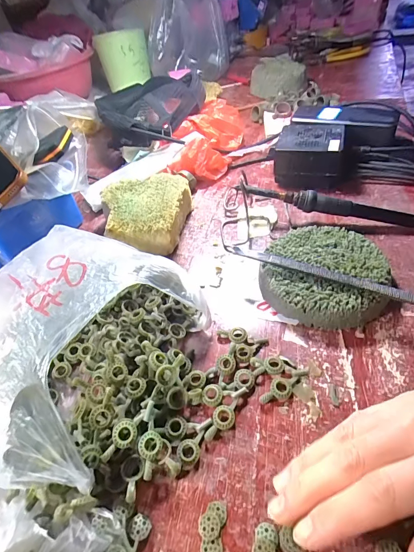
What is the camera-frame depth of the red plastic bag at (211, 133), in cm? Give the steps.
Edges: (223, 99), (196, 180)
True span parallel to the image plane ≈ 12.3 cm
Apparent span = √((223 - 196)² + (180 - 99)²) = 85 px
Focal length ≈ 330 px
Distance from the camera = focal length · true span / apparent span = 330 · 12.3 / 85 = 47.8 cm
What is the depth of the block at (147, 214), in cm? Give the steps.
Edges: (103, 207), (192, 207)
True span parallel to the image plane ≈ 10.1 cm
Apparent span = 192 - 103 = 89 px
Distance from the camera = focal length · true span / apparent span = 330 · 10.1 / 89 = 37.4 cm
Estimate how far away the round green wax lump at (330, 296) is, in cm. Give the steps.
Edges: (258, 278), (393, 278)
True span parallel to the image plane ≈ 11.6 cm
Apparent span = 393 - 258 = 135 px
Distance from the camera = focal length · true span / apparent span = 330 · 11.6 / 135 = 28.4 cm
